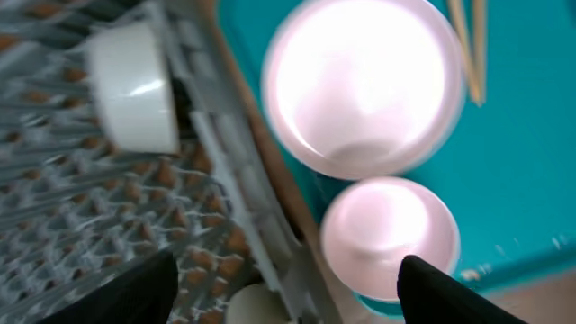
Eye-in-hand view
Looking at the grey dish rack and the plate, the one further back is the grey dish rack.
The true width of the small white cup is 6 centimetres.
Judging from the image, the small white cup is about 10 centimetres long.
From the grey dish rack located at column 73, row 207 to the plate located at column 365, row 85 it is 38 centimetres.
